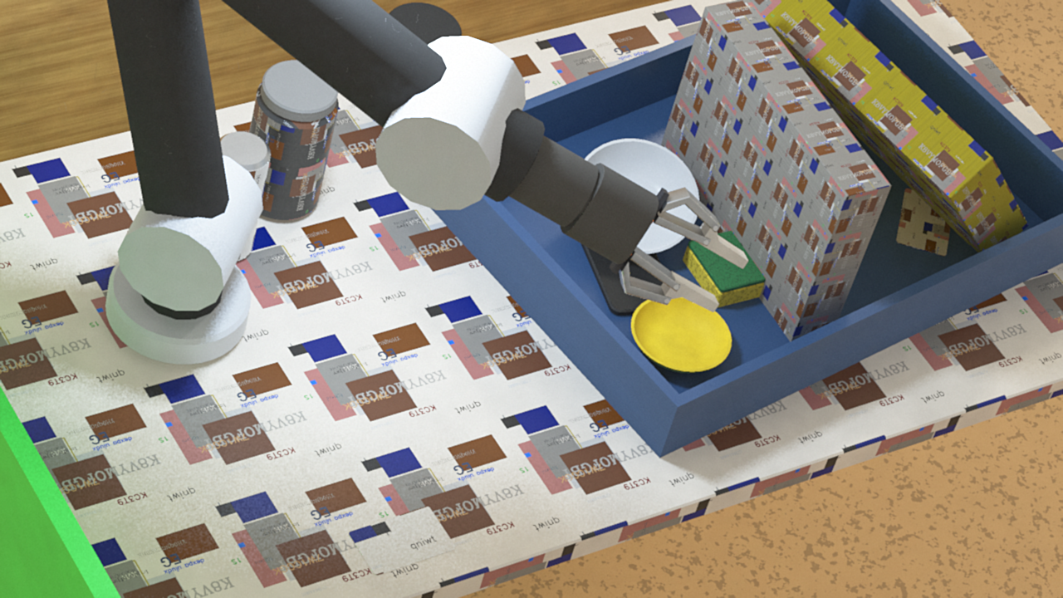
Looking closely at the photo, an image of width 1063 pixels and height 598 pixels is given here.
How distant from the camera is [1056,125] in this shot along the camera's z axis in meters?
4.667

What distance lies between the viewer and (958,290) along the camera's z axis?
3.195 meters

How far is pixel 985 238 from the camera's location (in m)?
3.243

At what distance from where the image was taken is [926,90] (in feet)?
11.254

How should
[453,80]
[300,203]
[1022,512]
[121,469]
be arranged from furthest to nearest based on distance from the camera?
1. [1022,512]
2. [300,203]
3. [121,469]
4. [453,80]

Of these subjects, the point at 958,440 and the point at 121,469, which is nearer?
the point at 121,469

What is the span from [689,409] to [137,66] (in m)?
0.624

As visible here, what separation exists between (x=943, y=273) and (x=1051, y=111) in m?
1.588

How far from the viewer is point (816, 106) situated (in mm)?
3085

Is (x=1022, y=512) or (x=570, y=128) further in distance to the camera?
(x=1022, y=512)

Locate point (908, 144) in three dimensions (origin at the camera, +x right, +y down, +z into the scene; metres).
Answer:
(0.377, -0.154, 3.153)

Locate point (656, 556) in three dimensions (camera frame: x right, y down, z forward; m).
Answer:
(0.156, 0.322, 3.940)

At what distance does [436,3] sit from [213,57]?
0.905 feet

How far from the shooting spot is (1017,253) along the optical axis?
10.585ft

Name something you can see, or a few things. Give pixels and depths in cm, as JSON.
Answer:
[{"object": "jar", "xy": [294, 137], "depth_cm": 304.2}, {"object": "card", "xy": [402, 541], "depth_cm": 288.1}]

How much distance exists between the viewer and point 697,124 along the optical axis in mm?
3221

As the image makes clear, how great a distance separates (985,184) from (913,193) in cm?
19.8

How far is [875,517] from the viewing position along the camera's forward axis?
4060mm
